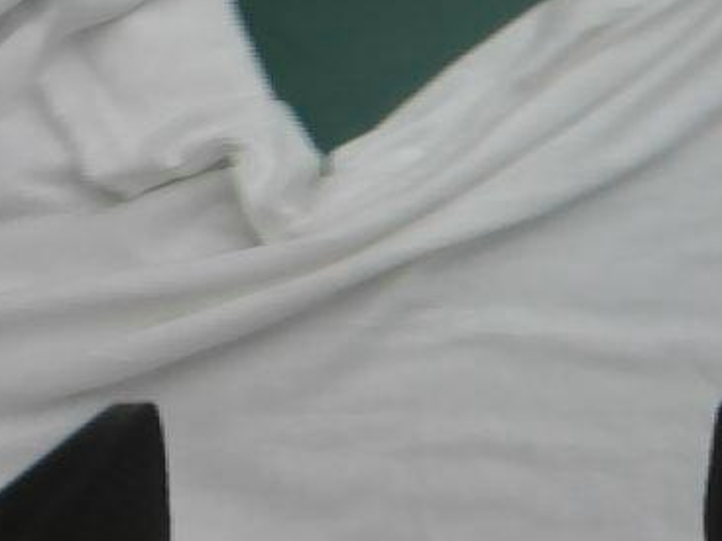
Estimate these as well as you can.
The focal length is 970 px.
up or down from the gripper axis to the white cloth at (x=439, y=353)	down
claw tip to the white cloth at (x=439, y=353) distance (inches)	10
